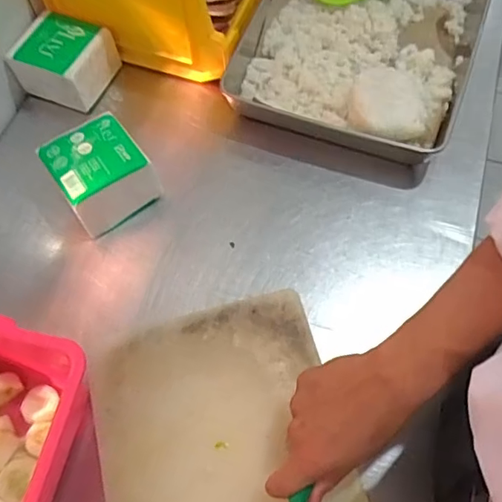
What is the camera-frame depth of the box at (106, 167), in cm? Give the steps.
Edges: (72, 128), (129, 217)
Actual size across the line of sight: about 12.3 cm
Size in the image = sqrt((129 - 72)^2 + (217 - 128)^2) = 106 px
Focal length: about 530 px
Distance from the camera = focal length * actual size / size in the image = 530 * 12.3 / 106 = 61.5 cm
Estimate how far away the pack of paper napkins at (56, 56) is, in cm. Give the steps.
Edges: (16, 42), (114, 77)
Actual size across the line of sight: about 13.8 cm
Size in the image = sqrt((114 - 16)^2 + (77 - 42)^2) = 104 px
Distance from the camera = focal length * actual size / size in the image = 530 * 13.8 / 104 = 70.3 cm
